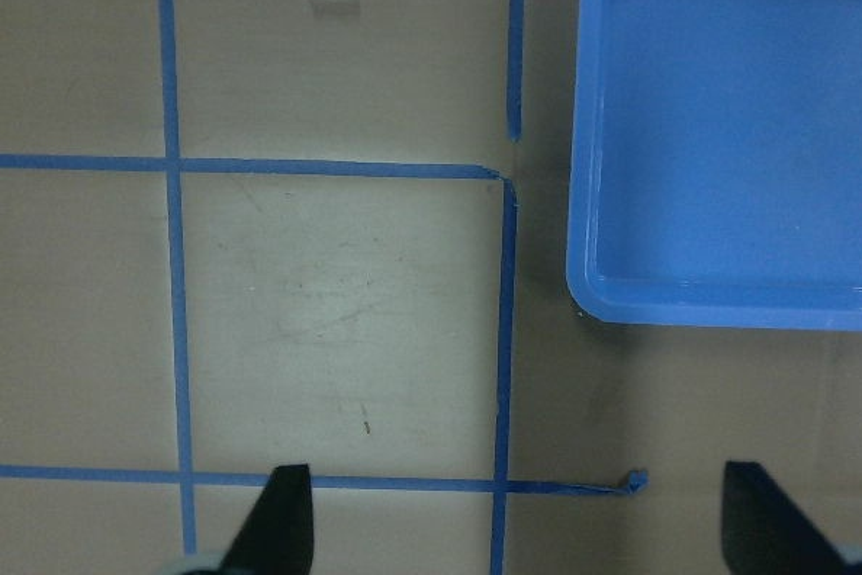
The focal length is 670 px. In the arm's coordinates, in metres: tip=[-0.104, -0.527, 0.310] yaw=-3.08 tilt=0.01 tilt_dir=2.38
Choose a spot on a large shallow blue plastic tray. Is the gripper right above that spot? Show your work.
Large shallow blue plastic tray: at (749, 174)
Going straight down, the gripper lands at: (485, 254)
Gap right in the image ≈ 0.188 m
Gap up in the image ≈ 0.053 m
Image right, in the arm's axes = (cos(yaw), sin(yaw)) = (cos(-3.08), sin(-3.08)) = (-0.998, -0.062)
Image up, in the arm's axes = (-sin(yaw), cos(yaw)) = (0.062, -0.998)
Move = gap right × image right + gap up × image up = 0.188 × (-0.998, -0.062) + 0.053 × (0.062, -0.998) = (-0.184, -0.065) m
Goal = tip + move = (-0.104, -0.527) + (-0.184, -0.065) = (-0.288, -0.592) m
Distance to move = √((-0.184)² + (-0.065)²) = 0.195 m
Lined up (within 0.02 m)? 0.195 ≥ 0.02, so no
